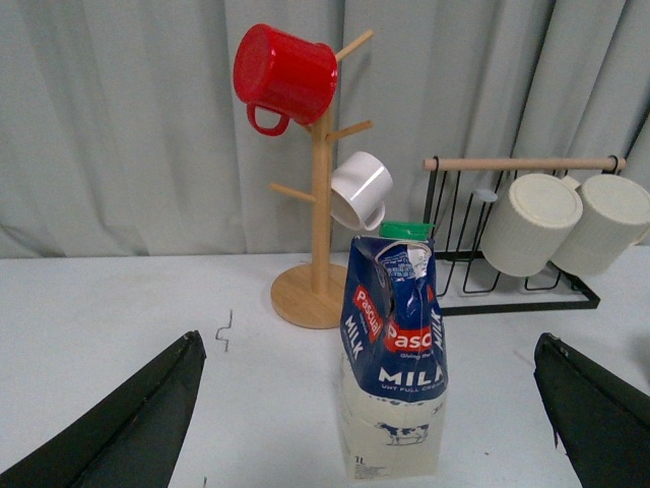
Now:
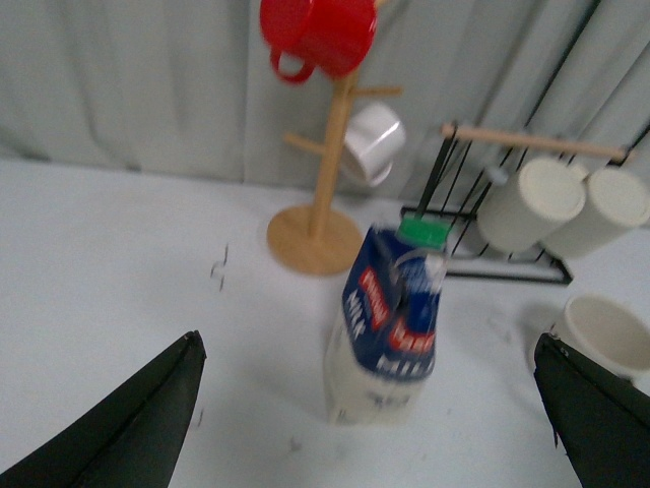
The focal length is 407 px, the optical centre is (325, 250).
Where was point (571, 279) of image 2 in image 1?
[598, 299]
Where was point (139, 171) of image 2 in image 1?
[147, 255]
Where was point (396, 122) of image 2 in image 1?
[381, 166]
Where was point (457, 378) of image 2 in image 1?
[490, 415]
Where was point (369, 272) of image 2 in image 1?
[361, 290]
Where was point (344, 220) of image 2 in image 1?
hidden
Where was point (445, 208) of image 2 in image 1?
[448, 250]
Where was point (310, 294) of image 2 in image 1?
[319, 346]
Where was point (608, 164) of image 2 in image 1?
[601, 173]
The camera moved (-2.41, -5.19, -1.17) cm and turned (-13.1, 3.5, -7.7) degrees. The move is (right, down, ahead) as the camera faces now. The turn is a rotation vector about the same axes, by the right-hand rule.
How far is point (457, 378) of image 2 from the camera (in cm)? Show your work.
Same point in image 1: (490, 415)
Lens distortion: small
Corrected for the turn = (490, 415) rotated by (13.1, -3.5, 7.7) degrees = (436, 329)
Disparity in y = 329 - 378 = -49 px
Pixels from centre = 329 - 250 = 79 px
Depth = (focal length * move down - pixels from centre * move ahead) / disparity = (407 * (-5.19) - 79 * (-1.17)) / (-49) = (-2112.33 - (-92.43)) / (-49) = -2019.9 / (-49) = 41.2 cm
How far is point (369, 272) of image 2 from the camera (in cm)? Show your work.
Same point in image 1: (361, 290)
Lens distortion: small
Corrected for the turn = (361, 290) rotated by (13.1, -3.5, 7.7) degrees = (337, 200)
Disparity in y = 200 - 272 = -72 px
Pixels from centre = 200 - 250 = -50 px
Depth = (focal length * move down - pixels from centre * move ahead) / disparity = (407 * (-5.19) - (-50) * (-1.17)) / (-72) = (-2112.33 - 58.5) / (-72) = -2170.83 / (-72) = 30.2 cm
